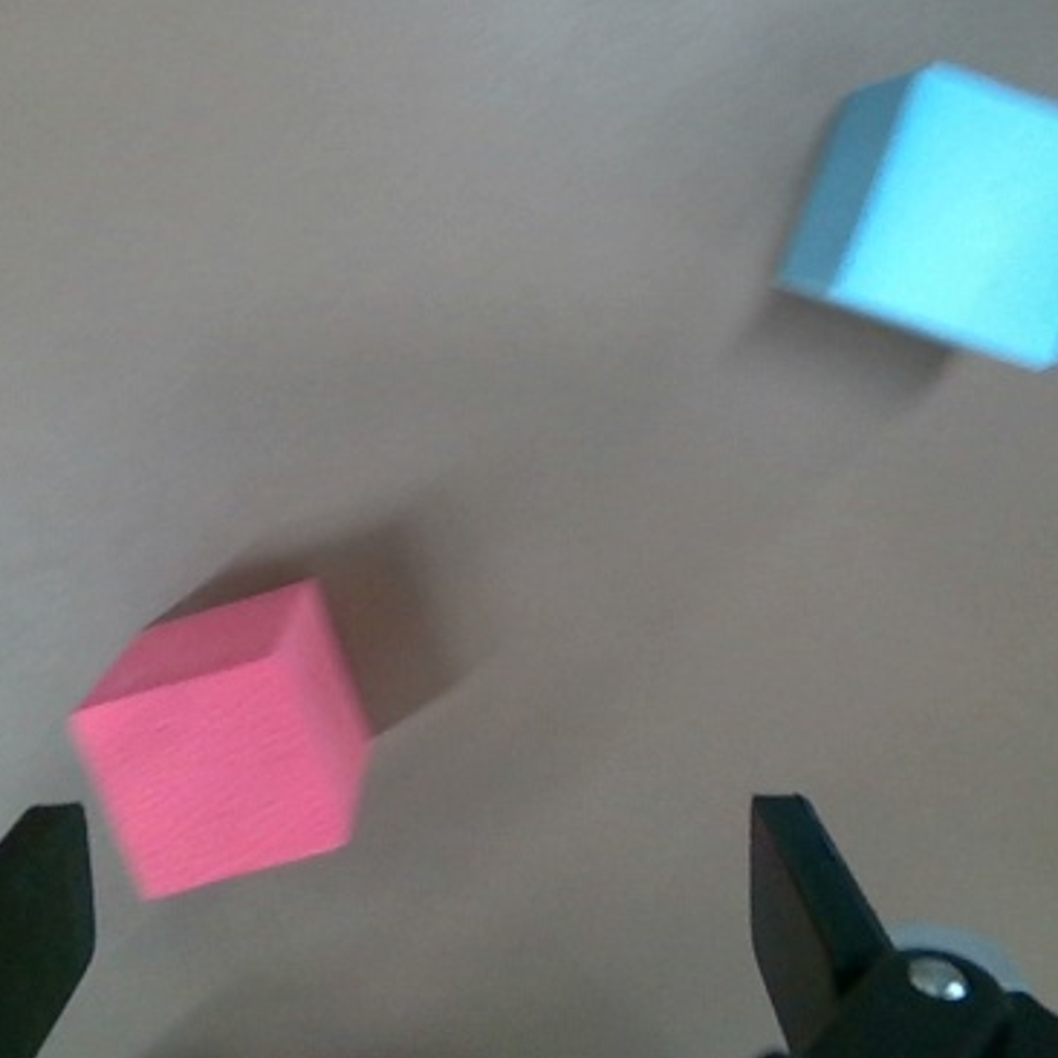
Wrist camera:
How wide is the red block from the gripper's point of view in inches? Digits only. 3.4
